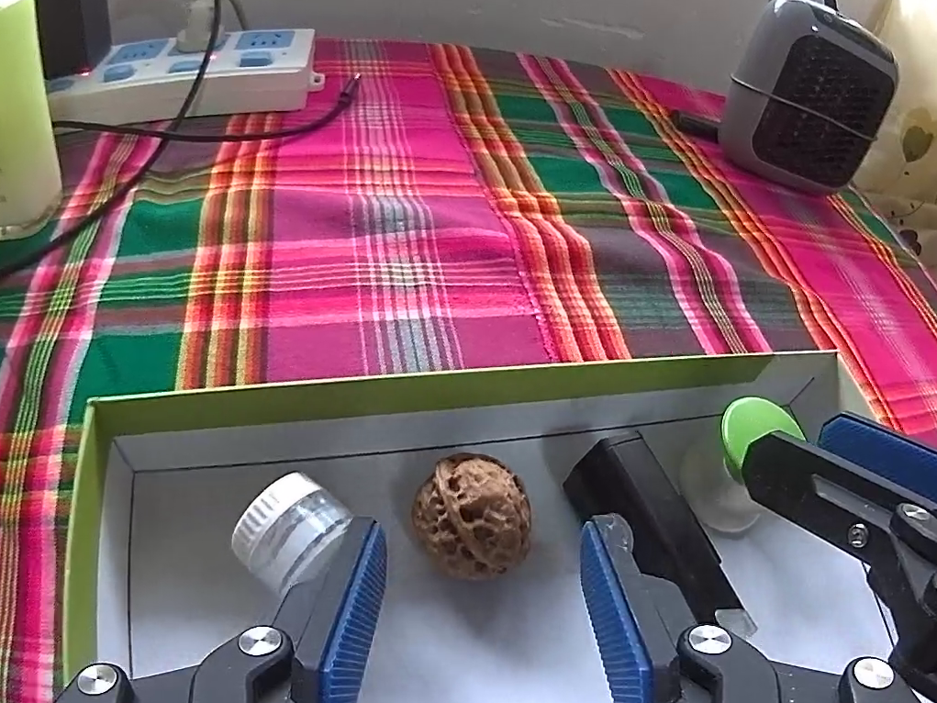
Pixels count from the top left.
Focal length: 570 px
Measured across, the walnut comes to three centimetres.
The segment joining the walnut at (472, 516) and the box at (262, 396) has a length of six centimetres.
